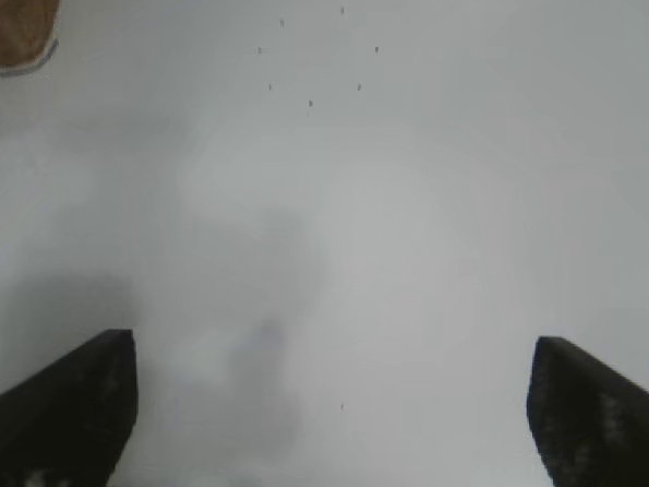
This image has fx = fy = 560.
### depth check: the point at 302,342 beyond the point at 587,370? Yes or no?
yes

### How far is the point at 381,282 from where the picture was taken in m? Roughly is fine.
Somewhere near 0.34m.

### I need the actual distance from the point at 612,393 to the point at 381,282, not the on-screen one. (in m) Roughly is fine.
Straight line: 0.25m.

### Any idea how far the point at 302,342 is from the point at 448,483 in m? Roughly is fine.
Just about 0.11m.

